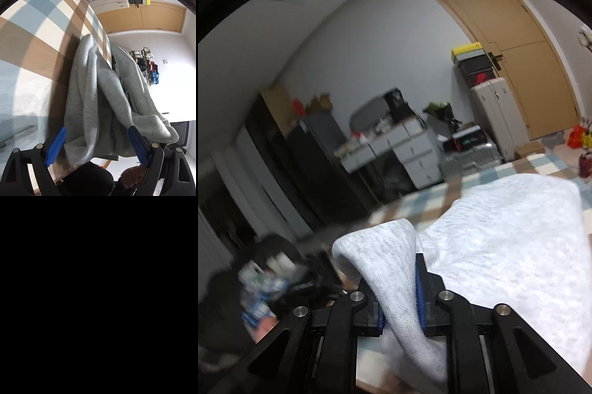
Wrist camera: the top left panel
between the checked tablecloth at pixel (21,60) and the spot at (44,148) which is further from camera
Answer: the checked tablecloth at pixel (21,60)
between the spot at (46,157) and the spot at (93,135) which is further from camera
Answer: the spot at (93,135)
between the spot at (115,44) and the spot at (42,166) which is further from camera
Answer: the spot at (115,44)
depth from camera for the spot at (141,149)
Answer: 68 mm
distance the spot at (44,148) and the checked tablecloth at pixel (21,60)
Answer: 119 mm
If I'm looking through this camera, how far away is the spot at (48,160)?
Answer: 58 mm
